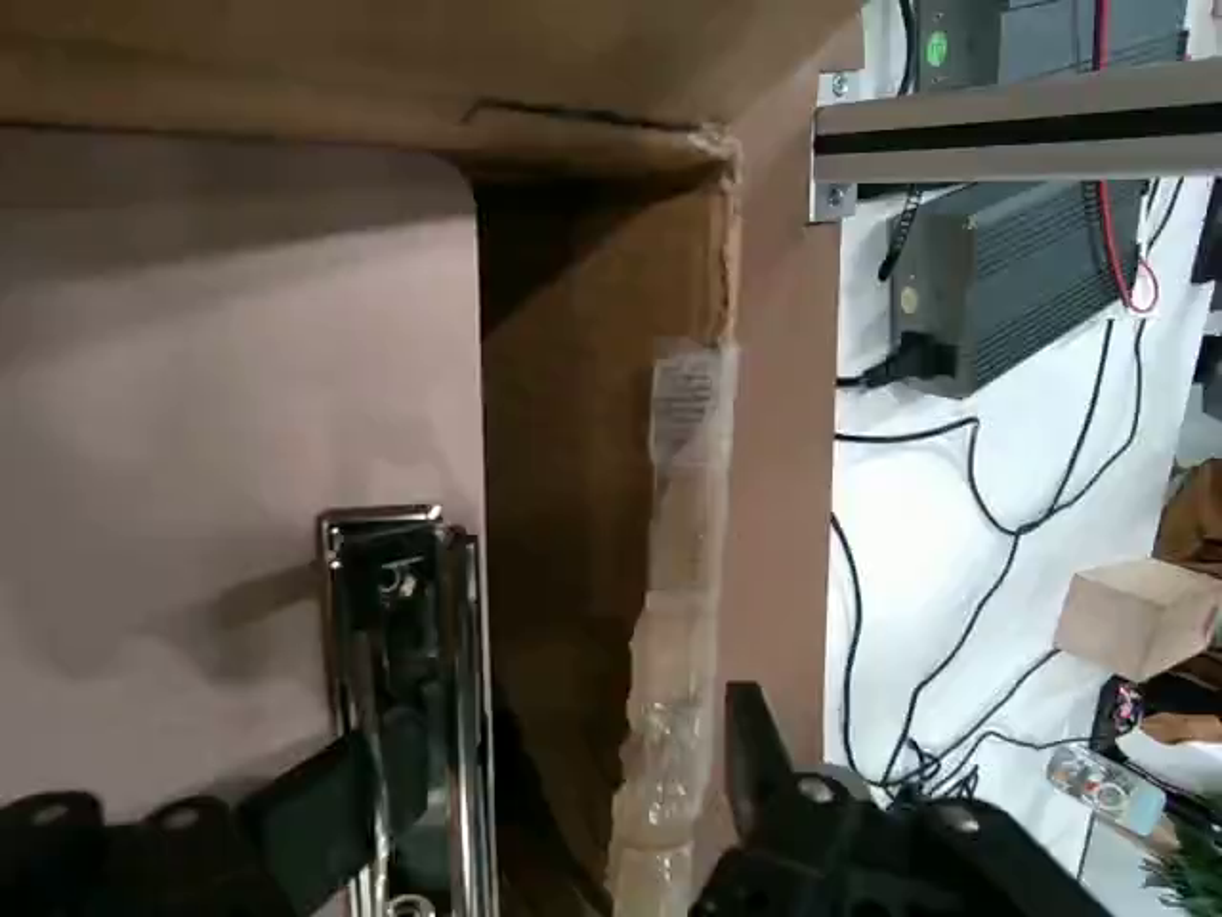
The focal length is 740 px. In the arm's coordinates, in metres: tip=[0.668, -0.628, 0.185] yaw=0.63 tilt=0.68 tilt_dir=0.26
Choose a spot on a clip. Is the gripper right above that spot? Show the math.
Clip: at (411, 707)
Spot straight below the gripper: (512, 649)
Gap right in the image ~ -0.032 m
Gap up in the image ~ 0.009 m (as if seen from straight overhead; perspective puts the point's pixel below the landing spot)
Image right, in the arm's axes = (cos(yaw), sin(yaw)) = (cos(0.63), sin(0.63)) = (0.808, 0.589)
Image up, in the arm's axes = (-sin(yaw), cos(yaw)) = (-0.589, 0.808)
Move = gap right * image right + gap up * image up = -0.032 * (0.808, 0.589) + 0.009 * (-0.589, 0.808) = (-0.031, -0.012) m
Goal = tip + move = (0.668, -0.628) + (-0.031, -0.012) = (0.637, -0.640) m
Distance to move = sqrt((-0.031)**2 + (-0.012)**2) = 0.033 m
Lined up (within 0.02 m)? 0.033 >= 0.02, so no
